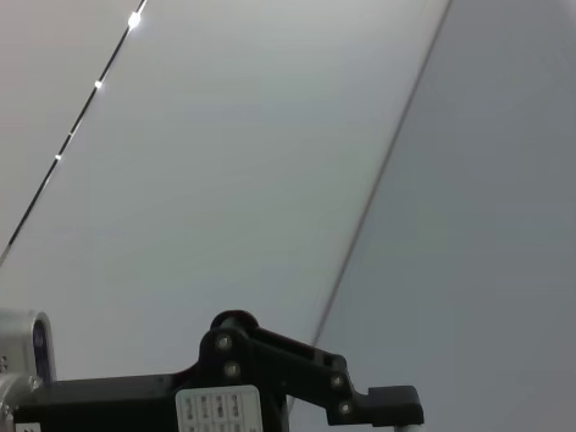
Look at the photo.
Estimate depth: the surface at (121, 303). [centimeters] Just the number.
74.5
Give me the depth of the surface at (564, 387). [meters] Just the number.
0.597
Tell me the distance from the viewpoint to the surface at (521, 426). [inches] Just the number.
23.9
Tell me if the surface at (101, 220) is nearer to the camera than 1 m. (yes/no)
Yes.
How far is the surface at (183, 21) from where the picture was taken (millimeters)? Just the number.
807
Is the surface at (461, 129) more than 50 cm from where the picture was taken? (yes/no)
Yes.
